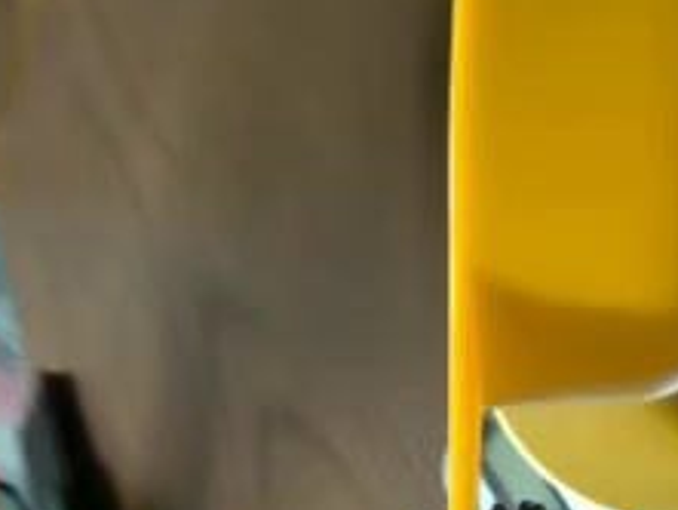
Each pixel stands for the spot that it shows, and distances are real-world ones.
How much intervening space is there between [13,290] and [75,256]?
0.144m

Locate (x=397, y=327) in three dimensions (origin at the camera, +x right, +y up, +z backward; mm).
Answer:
(24, -29, -395)

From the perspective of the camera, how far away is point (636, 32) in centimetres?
9.1

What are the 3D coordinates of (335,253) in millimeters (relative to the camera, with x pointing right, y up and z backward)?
(0, 1, -441)

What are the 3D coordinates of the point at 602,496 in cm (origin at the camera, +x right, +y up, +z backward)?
(5.3, -4.8, -19.3)

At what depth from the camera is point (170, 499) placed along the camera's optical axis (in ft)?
1.810

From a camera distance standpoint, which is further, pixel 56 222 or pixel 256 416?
pixel 56 222

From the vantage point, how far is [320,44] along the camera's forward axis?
1.561 ft

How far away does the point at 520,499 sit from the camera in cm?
30.3

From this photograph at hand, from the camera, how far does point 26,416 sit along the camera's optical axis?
2.393 feet

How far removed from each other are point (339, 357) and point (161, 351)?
187 millimetres

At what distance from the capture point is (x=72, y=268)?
734mm

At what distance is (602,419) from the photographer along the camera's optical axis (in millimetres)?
218

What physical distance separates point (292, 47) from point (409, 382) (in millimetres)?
196

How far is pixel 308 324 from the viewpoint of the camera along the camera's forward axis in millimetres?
453

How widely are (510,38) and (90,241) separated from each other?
0.648 m

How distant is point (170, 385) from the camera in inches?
22.47

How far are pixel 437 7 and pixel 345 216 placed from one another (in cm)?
9.8

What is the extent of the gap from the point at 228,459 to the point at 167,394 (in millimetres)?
87
